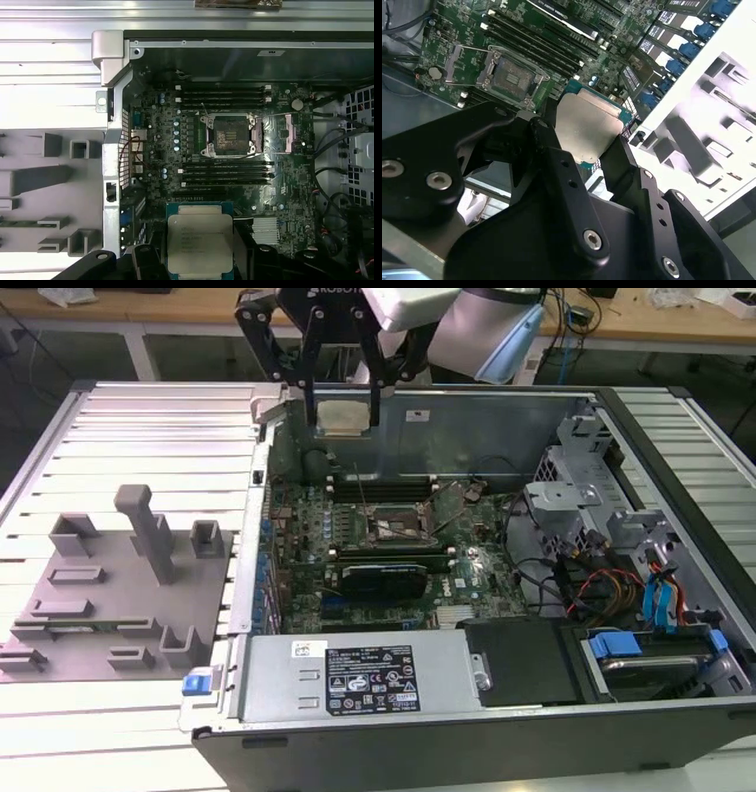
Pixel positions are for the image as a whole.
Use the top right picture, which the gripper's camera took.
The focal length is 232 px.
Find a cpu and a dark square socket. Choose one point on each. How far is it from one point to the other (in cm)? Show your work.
Cpu: pixel (587, 124), depth ≈ 14.2 cm
Dark square socket: pixel (512, 76), depth ≈ 36.8 cm
Difference across the image ≈ 13.6 cm
Depth difference = 36.8 - 14.2 = 22.6 cm
Total distance = sqrt(difference across the image^2 + depth difference^2) = sqrt(13.6^2 + 22.6^2) = 26.4 cm
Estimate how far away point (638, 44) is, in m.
0.335
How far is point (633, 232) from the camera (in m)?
0.081
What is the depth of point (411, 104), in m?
0.348
